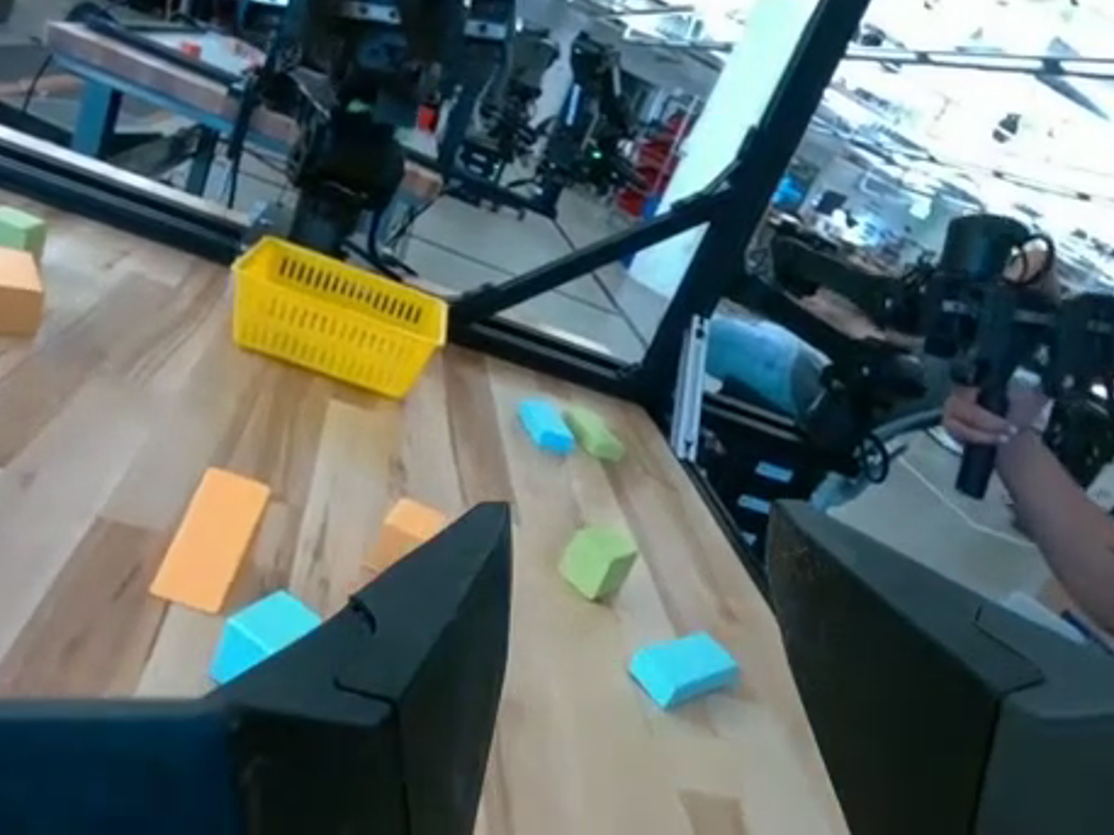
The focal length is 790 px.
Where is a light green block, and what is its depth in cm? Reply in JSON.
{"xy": [599, 556], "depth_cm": 45.8}
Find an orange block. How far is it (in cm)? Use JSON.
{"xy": [215, 534], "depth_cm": 33.7}
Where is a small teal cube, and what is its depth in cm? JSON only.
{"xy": [263, 629], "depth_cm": 29.2}
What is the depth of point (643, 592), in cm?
49.2
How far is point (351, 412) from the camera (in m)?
0.543
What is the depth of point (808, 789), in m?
0.389
